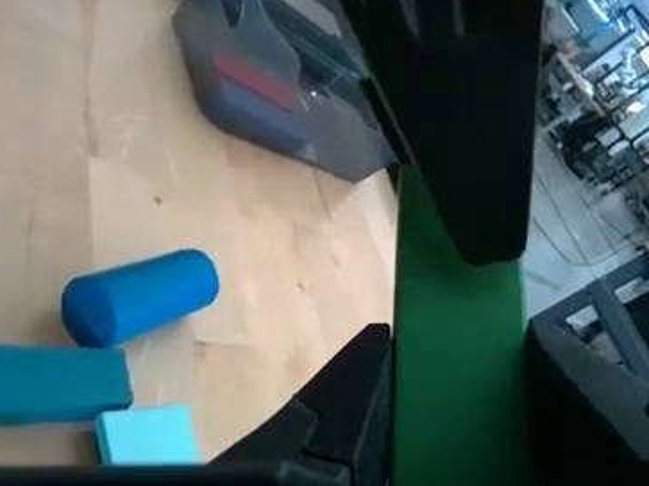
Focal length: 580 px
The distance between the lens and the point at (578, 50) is 167.4 in.
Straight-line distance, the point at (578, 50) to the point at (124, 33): 180.6 in.
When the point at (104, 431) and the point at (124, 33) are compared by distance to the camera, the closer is the point at (104, 431).
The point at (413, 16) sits 3.6 in from the camera.
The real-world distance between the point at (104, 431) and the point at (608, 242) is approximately 170.2 in.
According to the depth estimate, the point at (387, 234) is 19.8 in from the camera.
